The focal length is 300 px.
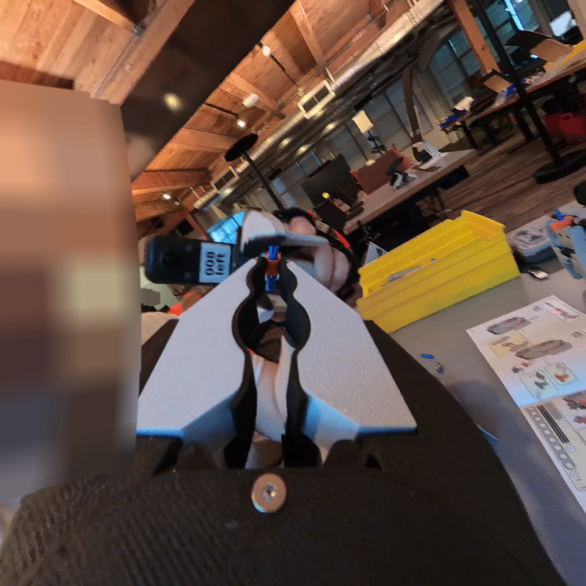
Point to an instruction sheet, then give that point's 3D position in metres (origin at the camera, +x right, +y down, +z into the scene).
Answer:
(570, 373), at (0.291, 0.084, 0.335)

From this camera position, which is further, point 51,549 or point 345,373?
point 345,373

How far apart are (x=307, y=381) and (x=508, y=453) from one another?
1.140 ft

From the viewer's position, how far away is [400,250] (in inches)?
30.00

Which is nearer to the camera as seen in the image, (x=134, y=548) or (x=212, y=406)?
(x=134, y=548)

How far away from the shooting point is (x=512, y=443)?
32.0 cm

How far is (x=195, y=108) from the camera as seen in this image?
2.73 m

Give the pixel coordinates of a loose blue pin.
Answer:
(426, 355)

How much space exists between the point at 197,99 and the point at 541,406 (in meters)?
3.28

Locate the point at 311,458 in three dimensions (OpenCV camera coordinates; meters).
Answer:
(0.023, 0.235, 0.432)

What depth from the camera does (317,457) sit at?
42.6 cm

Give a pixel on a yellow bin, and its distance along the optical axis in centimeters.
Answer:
(437, 270), 56.7 centimeters

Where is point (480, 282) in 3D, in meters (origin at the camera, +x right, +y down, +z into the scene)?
(0.341, -0.022, 0.568)

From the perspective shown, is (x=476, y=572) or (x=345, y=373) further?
(x=345, y=373)

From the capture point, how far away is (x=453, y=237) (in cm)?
72.6

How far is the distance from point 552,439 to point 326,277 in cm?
26.2

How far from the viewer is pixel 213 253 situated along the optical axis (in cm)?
28.6

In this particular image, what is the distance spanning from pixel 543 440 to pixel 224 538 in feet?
1.21

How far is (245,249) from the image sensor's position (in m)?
0.22

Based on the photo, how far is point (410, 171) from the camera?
2.37m
